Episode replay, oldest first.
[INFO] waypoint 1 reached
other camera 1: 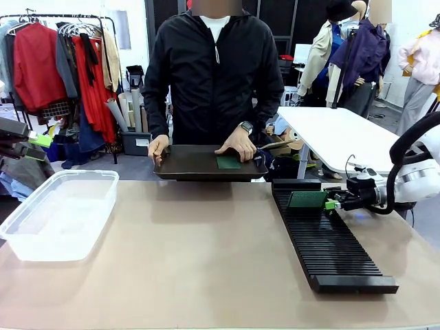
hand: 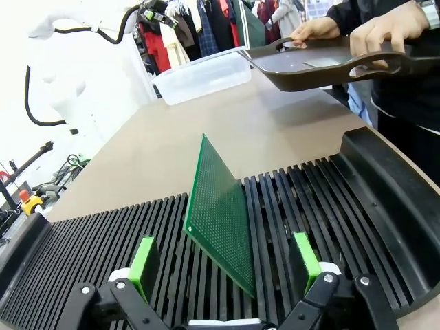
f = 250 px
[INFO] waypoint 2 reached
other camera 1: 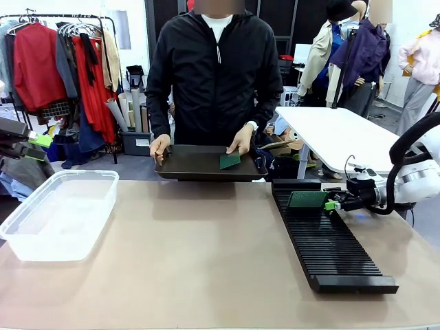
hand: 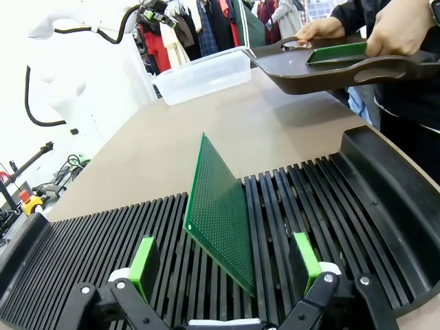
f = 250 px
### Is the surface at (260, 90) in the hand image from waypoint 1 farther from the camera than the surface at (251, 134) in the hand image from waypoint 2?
Yes

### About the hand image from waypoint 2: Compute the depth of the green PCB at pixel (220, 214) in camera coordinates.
16.6 centimeters

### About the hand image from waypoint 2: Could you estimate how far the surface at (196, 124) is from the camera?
54.1 centimeters

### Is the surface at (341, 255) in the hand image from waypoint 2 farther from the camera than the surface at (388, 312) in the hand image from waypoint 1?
Yes

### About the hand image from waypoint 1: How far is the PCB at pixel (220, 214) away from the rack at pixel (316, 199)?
9.8 centimeters

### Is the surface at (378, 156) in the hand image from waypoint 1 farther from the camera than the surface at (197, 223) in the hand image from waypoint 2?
Yes

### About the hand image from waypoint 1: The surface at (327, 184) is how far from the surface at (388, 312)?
16.8 centimeters

